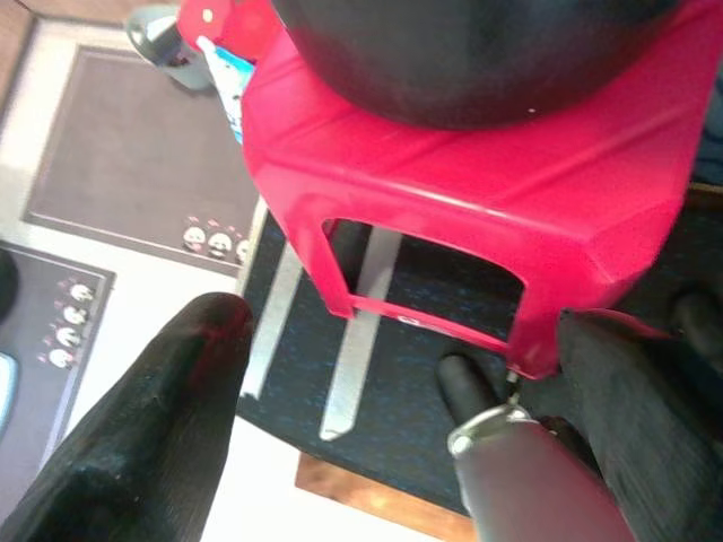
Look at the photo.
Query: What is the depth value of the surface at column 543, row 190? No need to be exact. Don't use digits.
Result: Twenty-four centimetres.
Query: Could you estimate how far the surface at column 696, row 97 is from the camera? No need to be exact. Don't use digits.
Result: Twenty-four centimetres.
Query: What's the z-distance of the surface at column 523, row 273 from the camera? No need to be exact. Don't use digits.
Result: Twenty-nine centimetres.
